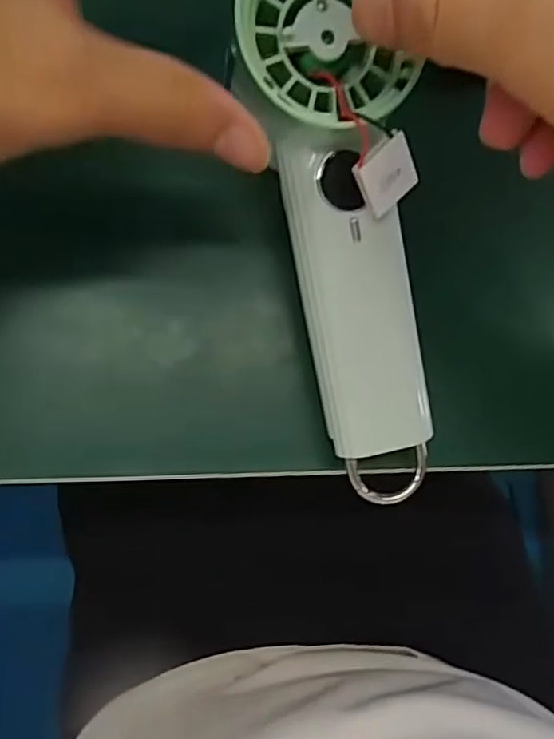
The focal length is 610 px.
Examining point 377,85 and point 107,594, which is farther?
point 107,594

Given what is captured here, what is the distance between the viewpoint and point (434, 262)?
13.40 inches

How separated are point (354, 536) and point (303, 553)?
51 mm

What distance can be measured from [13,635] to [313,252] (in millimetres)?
990

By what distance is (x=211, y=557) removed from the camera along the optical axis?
0.558m

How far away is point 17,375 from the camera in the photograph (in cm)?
27.5

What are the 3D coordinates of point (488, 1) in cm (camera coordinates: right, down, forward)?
(5.0, -8.6, 15.5)

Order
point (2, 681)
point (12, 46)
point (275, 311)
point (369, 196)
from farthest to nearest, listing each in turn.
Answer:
point (2, 681) > point (275, 311) > point (369, 196) > point (12, 46)

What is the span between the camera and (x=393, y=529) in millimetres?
575

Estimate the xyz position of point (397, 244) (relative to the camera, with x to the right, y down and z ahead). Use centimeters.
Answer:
(4.5, -4.6, 23.6)

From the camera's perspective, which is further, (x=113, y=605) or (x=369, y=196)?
(x=113, y=605)

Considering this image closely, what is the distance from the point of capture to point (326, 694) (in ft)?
0.973

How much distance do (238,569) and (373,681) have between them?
0.274m

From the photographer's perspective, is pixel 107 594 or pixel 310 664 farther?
pixel 107 594

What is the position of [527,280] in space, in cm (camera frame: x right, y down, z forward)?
(12.8, -4.5, 31.8)

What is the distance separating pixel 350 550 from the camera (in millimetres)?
575

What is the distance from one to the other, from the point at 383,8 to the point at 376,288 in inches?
3.42

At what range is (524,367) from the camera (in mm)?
334

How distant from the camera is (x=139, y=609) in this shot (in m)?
0.526

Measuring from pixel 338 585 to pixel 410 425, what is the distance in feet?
1.238

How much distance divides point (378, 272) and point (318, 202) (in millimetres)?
34

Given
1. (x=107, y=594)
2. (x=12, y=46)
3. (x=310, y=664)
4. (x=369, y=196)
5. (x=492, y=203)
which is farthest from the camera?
(x=107, y=594)

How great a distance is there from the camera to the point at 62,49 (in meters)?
0.158
